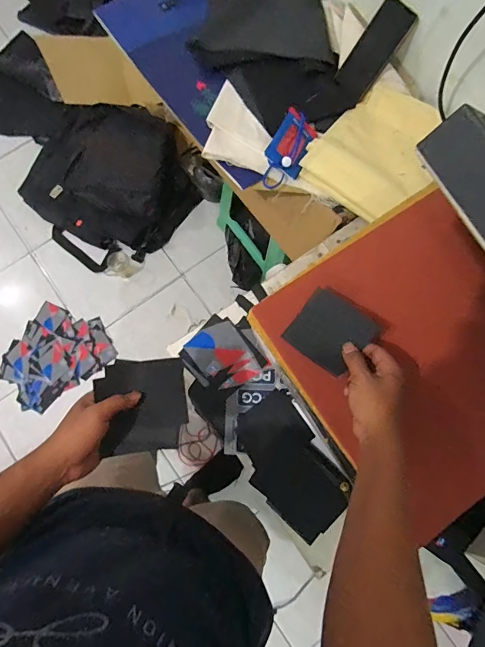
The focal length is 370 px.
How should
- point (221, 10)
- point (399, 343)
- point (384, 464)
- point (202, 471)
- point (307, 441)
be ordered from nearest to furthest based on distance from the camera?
1. point (384, 464)
2. point (399, 343)
3. point (307, 441)
4. point (221, 10)
5. point (202, 471)

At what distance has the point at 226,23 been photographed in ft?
2.650

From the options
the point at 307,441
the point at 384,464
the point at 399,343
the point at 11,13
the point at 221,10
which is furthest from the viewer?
the point at 11,13

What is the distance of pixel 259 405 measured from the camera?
64.7 cm

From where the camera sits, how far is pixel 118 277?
129.5cm

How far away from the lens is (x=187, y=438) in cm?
119.9

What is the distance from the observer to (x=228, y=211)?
4.093ft

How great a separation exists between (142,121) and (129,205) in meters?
0.290

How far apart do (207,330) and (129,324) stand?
2.323 ft

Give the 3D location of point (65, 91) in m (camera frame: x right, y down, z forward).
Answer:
(-0.614, -0.806, 1.281)

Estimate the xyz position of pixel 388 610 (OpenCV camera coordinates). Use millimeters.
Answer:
(125, 245, 316)

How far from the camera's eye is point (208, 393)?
0.648 metres

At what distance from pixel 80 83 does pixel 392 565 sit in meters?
1.598

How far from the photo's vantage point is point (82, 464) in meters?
0.419

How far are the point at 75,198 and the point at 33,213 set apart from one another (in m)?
0.200

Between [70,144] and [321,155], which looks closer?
[321,155]

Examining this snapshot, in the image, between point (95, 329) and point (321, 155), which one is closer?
point (321, 155)

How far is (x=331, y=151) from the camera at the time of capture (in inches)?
26.61

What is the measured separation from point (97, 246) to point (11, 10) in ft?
3.642

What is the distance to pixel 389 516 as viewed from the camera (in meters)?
0.358

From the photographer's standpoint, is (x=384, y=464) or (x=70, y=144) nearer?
(x=384, y=464)

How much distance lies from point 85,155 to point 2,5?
0.872 metres

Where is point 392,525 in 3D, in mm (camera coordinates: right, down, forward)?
(145, 195, 356)
